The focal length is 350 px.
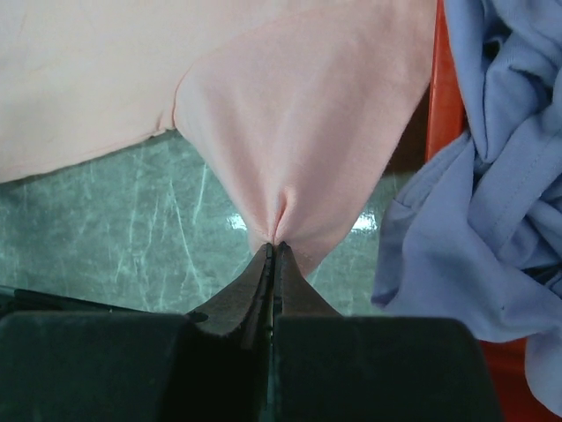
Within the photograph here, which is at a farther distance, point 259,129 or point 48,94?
point 48,94

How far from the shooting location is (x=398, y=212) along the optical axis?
0.15m

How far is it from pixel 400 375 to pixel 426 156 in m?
0.14

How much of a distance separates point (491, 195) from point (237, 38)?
0.20m

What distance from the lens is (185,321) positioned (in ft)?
0.12

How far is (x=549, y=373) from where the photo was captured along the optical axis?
0.16 meters

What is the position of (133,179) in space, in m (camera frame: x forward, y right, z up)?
(0.357, -0.151, 0.032)

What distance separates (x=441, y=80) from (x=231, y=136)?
5.16 inches

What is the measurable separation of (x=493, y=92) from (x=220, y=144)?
15.6 centimetres

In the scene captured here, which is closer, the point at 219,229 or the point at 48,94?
the point at 219,229

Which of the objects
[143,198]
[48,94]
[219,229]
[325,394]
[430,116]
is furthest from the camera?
[48,94]

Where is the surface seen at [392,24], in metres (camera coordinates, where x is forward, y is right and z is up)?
(0.201, 0.066, 0.110)

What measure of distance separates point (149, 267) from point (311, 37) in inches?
11.18

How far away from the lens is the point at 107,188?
38.0cm

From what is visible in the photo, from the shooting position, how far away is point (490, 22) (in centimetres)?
13.5

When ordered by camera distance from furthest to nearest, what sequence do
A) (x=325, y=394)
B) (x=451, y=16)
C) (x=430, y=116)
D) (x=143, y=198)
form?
(x=143, y=198), (x=430, y=116), (x=451, y=16), (x=325, y=394)

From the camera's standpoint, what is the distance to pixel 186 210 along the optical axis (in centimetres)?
33.3

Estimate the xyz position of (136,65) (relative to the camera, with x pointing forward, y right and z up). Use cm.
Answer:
(31.6, -13.2, 13.3)

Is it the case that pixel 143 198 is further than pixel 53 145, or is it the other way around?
pixel 53 145

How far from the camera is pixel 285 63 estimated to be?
224 millimetres

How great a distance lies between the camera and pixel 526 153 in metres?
0.13

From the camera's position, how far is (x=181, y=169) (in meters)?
0.32

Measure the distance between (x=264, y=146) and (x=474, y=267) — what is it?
13.6cm
